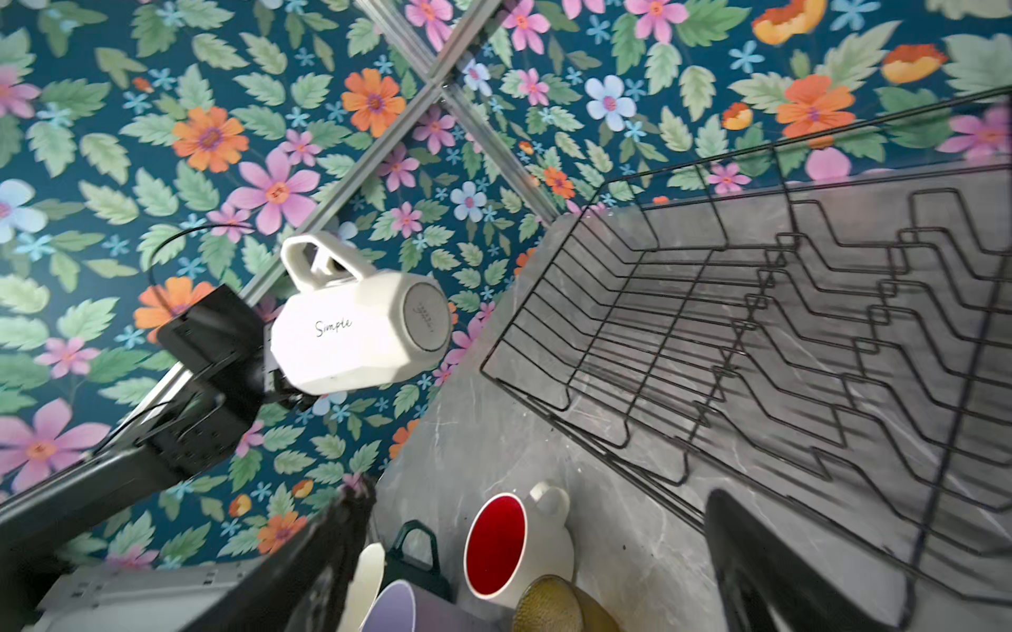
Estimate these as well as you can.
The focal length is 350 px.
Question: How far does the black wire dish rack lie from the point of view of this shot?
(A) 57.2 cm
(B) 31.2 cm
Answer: B

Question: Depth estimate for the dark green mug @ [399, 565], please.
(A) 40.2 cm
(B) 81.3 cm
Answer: A

